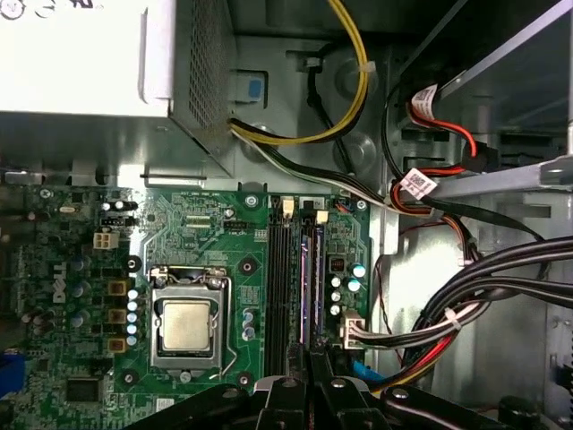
For the silver processor socket at pixel (186, 325), is its width over 100 millimetres?

No

I'd like the distance from the camera to the silver processor socket at pixel (186, 325). A rough figure will do. Spell it out.

Two hundred twenty-six millimetres

What's the spatial distance between the green motherboard at pixel (192, 228) and the silver processor socket at pixel (186, 325)? A rough figure will do. Spell it out.

Sixty-two millimetres

